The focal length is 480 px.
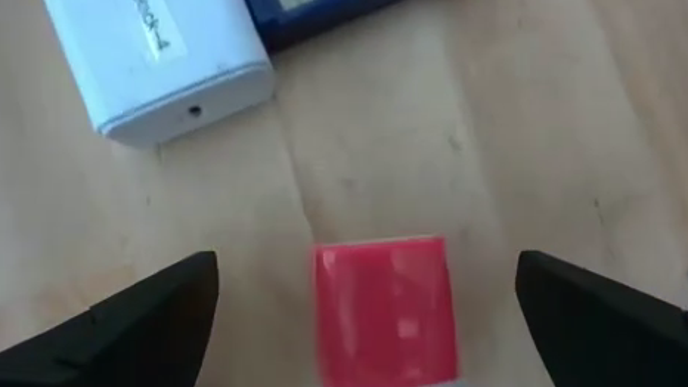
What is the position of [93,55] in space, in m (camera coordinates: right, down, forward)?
(-0.048, -0.027, 0.089)

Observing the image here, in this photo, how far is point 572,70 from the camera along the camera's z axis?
0.12 meters

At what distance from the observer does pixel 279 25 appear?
107 mm

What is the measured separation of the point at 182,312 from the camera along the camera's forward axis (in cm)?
8.5

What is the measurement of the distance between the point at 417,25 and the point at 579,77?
0.144 ft

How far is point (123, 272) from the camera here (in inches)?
4.40

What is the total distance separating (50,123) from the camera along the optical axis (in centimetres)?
11.3

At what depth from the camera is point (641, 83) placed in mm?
125

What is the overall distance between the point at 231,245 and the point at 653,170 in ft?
0.35

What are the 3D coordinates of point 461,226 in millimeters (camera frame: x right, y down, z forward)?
(29, 8, 119)

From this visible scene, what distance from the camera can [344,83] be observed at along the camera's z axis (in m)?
0.12

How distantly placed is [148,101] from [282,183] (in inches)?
1.50

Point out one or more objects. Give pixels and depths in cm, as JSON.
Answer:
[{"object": "pink-red charger", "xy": [386, 324], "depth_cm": 8.6}]

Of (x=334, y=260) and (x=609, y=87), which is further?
(x=609, y=87)

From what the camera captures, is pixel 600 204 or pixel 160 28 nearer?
pixel 160 28

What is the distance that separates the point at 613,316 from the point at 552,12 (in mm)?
82

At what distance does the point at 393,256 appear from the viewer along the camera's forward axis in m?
0.09
